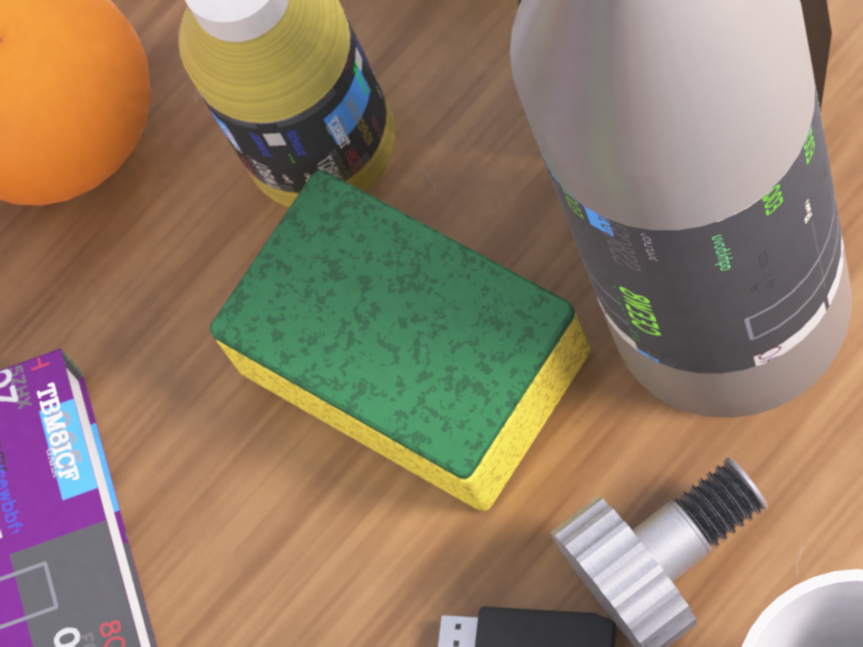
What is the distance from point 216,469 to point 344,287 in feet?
0.25

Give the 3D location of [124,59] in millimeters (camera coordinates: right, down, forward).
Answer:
(-98, -84, 954)

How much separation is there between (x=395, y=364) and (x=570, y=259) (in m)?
0.08

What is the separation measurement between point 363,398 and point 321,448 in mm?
44

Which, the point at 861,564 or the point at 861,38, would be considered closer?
the point at 861,564

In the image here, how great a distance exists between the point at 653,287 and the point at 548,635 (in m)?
0.13

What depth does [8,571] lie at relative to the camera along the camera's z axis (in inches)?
36.45

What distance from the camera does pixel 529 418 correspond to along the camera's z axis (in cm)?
91.8

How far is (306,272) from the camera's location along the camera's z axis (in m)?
0.93

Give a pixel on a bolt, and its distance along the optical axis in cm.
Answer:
(655, 552), 87.8 cm

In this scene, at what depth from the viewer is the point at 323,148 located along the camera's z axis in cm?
93.8

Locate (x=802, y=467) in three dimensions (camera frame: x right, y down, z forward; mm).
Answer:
(114, 44, 914)

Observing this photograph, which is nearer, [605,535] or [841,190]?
[605,535]

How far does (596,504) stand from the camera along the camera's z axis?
881 mm

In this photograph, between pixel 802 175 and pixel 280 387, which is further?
pixel 280 387

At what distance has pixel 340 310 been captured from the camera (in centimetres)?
92.0

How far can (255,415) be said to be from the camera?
3.134 ft

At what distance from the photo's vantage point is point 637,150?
2.457 feet
